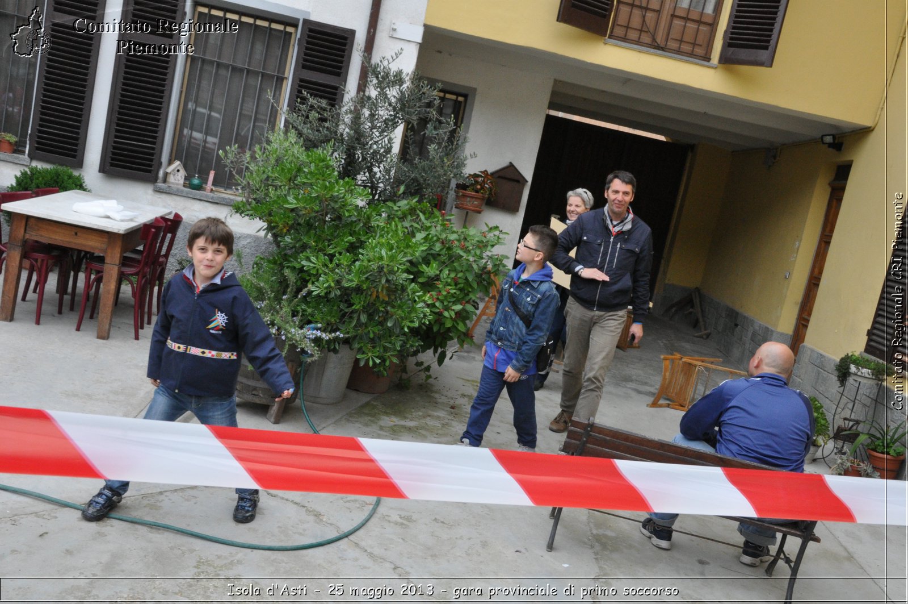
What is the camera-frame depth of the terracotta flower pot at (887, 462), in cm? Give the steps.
Edge pixels: (868, 459), (904, 459)
True span parallel to the image plane ≈ 30.8 cm
Apparent span = 904 − 868 = 36 px
Focal length ≈ 770 px
Distance from the camera = focal length × true span / apparent span = 770 × 30.8 / 36 = 658.8 cm
